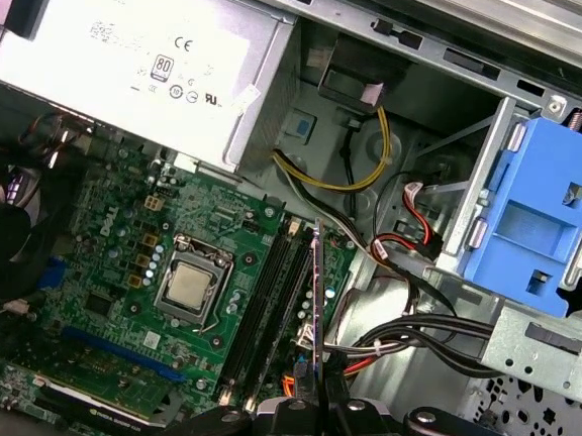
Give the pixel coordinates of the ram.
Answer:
(317, 309)

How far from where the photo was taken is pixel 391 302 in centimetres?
34.9

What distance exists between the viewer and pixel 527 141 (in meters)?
0.178

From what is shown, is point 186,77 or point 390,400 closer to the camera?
point 186,77

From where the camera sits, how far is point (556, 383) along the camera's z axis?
187 millimetres

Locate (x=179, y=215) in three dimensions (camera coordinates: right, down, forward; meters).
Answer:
(-0.093, -0.002, 0.334)

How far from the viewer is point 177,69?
0.629ft

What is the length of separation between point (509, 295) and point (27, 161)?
0.280 m

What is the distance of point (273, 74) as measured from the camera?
191 millimetres

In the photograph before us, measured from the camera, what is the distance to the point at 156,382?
30.7cm

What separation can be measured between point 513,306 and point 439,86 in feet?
0.383

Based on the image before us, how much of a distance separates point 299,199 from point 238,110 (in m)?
0.157

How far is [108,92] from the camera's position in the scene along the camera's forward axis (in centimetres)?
19.3

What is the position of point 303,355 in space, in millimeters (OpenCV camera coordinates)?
(10, 110, 317)

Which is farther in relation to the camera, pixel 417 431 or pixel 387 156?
pixel 387 156

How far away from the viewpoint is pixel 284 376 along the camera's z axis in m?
0.312

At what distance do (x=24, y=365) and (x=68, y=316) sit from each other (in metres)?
0.073

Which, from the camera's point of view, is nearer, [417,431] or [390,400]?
[417,431]
